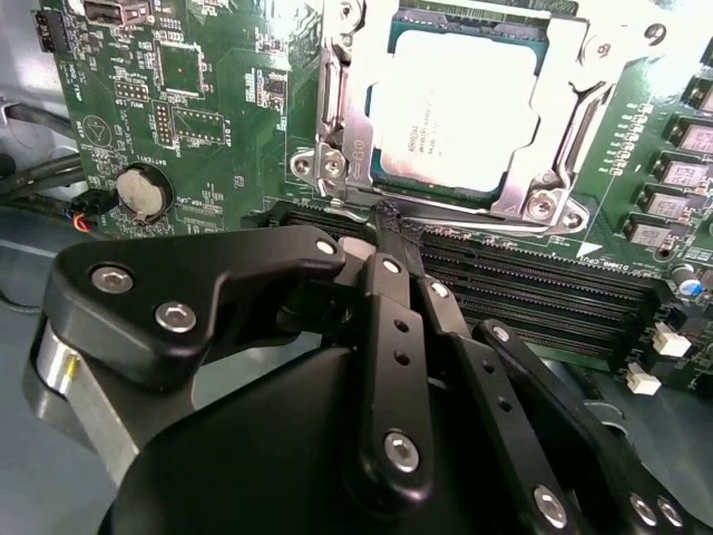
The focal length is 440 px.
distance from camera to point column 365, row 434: 6.3 centimeters
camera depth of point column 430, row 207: 15.3 centimeters
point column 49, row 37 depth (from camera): 15.0 centimeters
